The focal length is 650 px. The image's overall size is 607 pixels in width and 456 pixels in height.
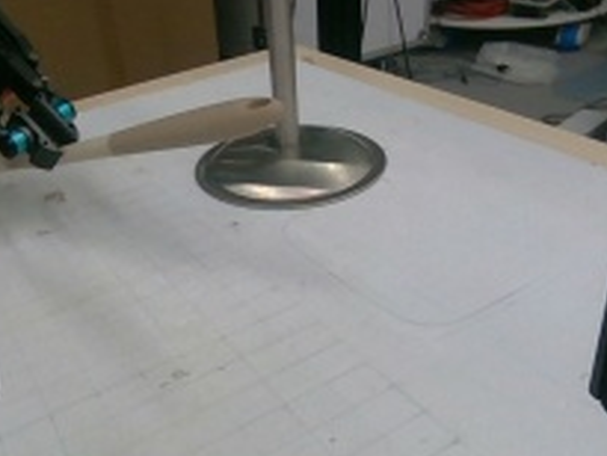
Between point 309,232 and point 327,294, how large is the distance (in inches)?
2.75

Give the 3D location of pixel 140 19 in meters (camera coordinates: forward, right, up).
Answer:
(2.116, -0.545, 0.696)

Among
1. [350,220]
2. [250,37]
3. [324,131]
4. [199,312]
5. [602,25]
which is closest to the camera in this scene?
[199,312]

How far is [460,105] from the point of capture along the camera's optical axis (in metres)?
0.605

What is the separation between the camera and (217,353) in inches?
12.73

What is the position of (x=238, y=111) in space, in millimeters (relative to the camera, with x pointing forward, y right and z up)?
(344, -35, 62)

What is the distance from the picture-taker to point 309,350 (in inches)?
12.73

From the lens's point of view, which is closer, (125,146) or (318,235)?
(125,146)

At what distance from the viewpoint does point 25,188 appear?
50.3 centimetres

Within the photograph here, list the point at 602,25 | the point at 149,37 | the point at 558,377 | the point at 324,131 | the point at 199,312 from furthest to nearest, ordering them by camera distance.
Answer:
the point at 602,25 > the point at 149,37 > the point at 324,131 > the point at 199,312 > the point at 558,377

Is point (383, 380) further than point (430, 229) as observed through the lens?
No

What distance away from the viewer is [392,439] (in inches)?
10.78

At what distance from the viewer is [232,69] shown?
0.744 meters

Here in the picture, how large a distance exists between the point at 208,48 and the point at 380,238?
6.642 feet

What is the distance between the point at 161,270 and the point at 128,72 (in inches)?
76.00

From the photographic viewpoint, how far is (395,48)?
263.1 cm

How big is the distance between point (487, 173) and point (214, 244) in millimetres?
206

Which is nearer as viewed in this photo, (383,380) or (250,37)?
(383,380)

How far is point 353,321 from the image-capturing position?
34.3 centimetres

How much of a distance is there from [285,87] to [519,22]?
108.47 inches

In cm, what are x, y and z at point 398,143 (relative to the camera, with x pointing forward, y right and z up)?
(53.8, 7.5, 6.8)

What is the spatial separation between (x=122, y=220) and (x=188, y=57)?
6.334 feet

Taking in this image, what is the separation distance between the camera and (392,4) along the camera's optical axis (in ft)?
8.260
